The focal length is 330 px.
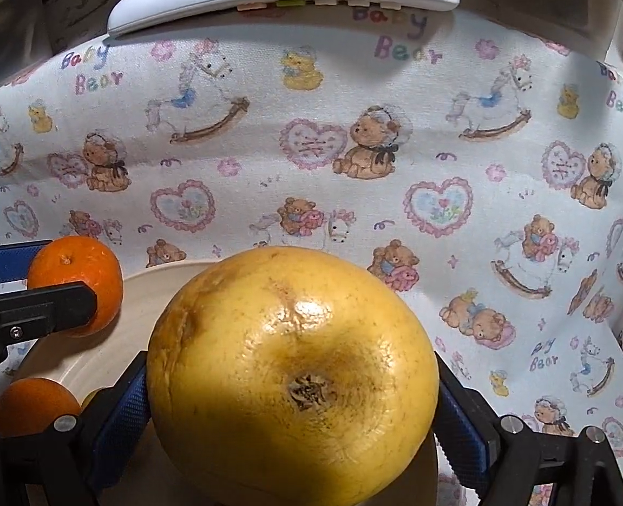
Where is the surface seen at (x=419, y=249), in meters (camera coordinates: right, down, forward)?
(0.058, -0.002, 0.173)

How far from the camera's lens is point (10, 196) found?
14.9 centimetres

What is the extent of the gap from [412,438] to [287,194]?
0.394 feet

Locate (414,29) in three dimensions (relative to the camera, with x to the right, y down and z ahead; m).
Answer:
(0.041, -0.085, 0.102)

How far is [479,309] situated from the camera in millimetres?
173

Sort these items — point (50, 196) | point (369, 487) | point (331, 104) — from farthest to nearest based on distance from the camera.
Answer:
point (50, 196) → point (331, 104) → point (369, 487)

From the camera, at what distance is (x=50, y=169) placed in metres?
0.14

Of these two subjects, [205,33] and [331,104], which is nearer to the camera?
[205,33]

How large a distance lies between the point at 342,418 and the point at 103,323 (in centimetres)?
11.5

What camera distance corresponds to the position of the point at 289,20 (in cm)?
10.1

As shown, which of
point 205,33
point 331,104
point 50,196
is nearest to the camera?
point 205,33

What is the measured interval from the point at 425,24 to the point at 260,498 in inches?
6.31

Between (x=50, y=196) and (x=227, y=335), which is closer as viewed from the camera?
(x=227, y=335)

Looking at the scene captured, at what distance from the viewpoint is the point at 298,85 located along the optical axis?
0.12 m

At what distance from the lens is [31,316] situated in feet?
0.27

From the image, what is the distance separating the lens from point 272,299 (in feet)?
0.25

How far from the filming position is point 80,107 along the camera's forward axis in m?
0.12

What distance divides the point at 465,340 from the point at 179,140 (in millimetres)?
187

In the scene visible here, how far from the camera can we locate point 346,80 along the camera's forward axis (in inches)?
4.67

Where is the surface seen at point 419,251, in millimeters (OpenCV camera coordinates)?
(59, -1, 173)

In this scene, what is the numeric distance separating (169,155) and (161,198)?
27 millimetres

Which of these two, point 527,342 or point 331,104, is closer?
point 331,104

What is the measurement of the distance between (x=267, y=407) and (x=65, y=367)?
0.14 metres
